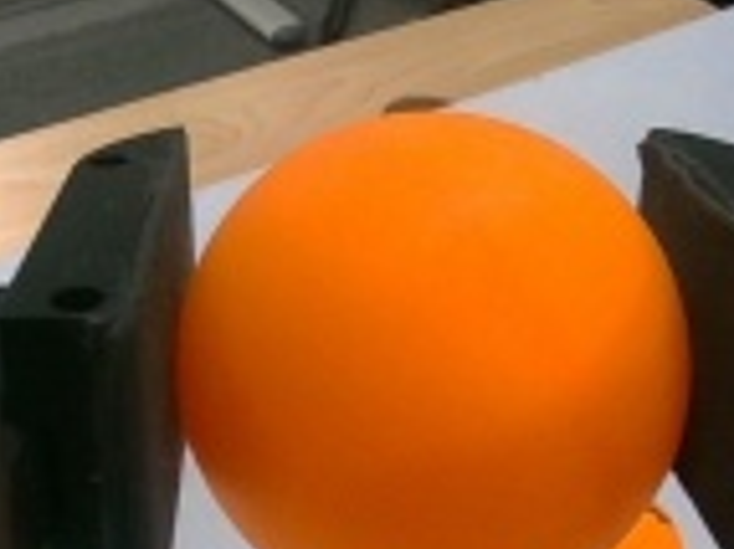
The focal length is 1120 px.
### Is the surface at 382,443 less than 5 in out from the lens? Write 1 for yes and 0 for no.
1

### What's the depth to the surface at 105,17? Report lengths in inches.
76.9 in.

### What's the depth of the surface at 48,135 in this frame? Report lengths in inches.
20.9 in.

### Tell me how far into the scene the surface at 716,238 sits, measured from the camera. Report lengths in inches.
3.8 in.

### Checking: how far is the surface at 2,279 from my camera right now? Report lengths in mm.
420 mm.

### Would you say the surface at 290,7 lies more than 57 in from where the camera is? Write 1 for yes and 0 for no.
1

